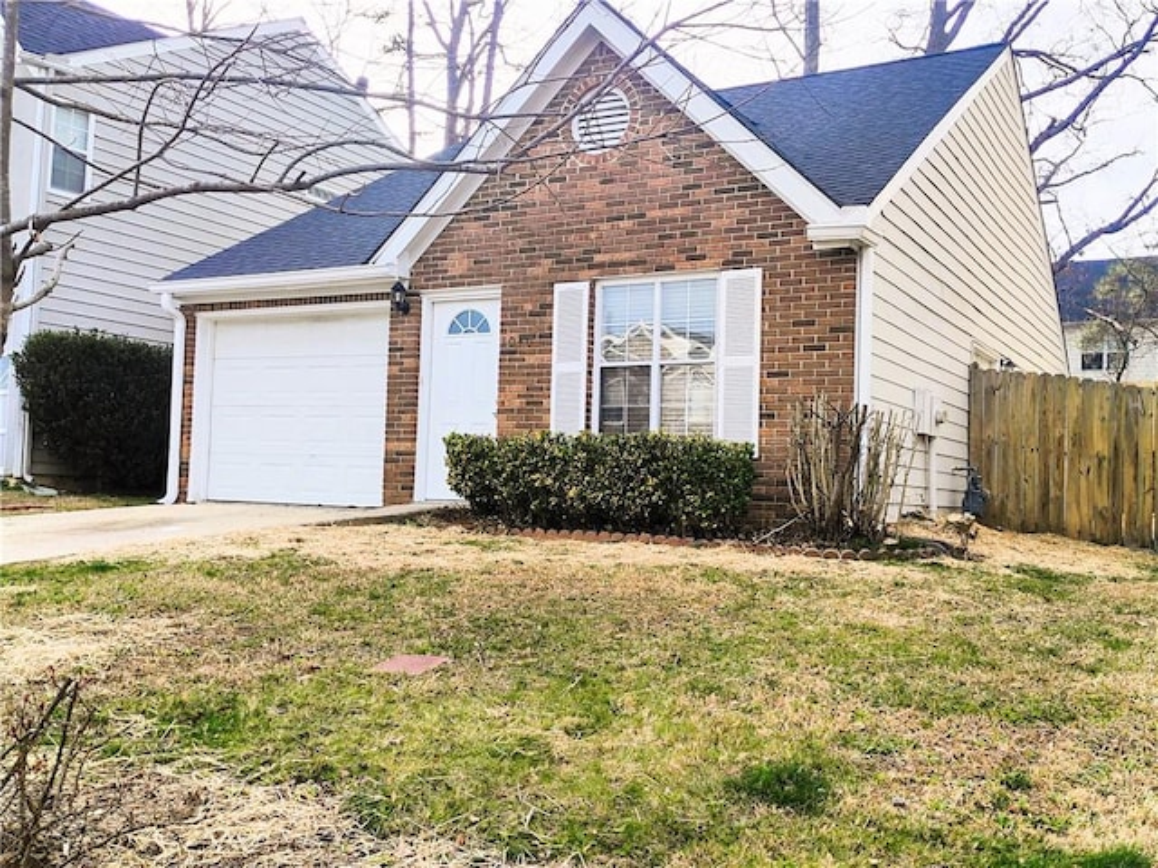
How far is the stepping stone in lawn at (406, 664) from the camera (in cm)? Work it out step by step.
Endpoints: (376, 664), (446, 664)
Actual span ≈ 29.5 cm
Apparent span = 446 − 376 = 70 px
Focal length ≈ 990 px
Depth = focal length × actual span ÷ apparent span = 990 × 29.5 ÷ 70 = 417.2 cm
